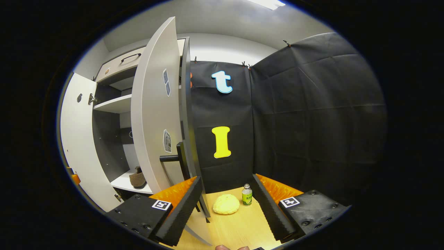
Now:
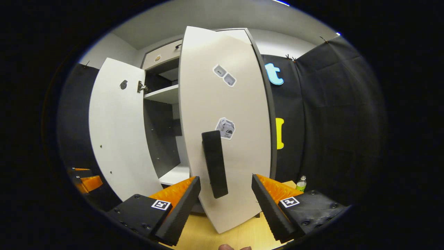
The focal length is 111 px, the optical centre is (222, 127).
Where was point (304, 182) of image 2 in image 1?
[248, 190]
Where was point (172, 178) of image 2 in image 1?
[122, 182]
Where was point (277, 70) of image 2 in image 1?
[228, 78]
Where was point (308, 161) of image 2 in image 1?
[260, 168]
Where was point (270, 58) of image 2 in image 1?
[224, 65]
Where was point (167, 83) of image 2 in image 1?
[117, 93]
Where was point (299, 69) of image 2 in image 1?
[253, 76]
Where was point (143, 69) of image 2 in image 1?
[95, 82]
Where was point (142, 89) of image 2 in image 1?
[92, 101]
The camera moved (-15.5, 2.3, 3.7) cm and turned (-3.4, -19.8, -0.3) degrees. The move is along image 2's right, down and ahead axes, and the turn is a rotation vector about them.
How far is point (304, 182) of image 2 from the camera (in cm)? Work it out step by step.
In image 1: (248, 190)
Lens distortion: too large to triangulate
Estimated depth ≈ 46.0 cm
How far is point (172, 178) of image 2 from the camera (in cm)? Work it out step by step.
In image 1: (122, 182)
Lens distortion: too large to triangulate
Estimated depth ≈ 45.9 cm
